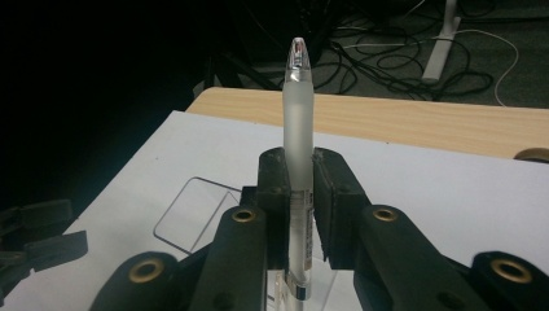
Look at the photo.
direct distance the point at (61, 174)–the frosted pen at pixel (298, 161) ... 1.23 metres
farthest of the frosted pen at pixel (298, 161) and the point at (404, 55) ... the point at (404, 55)
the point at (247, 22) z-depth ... 1.41 metres
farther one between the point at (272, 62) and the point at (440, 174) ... the point at (272, 62)
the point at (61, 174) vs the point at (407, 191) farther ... the point at (61, 174)
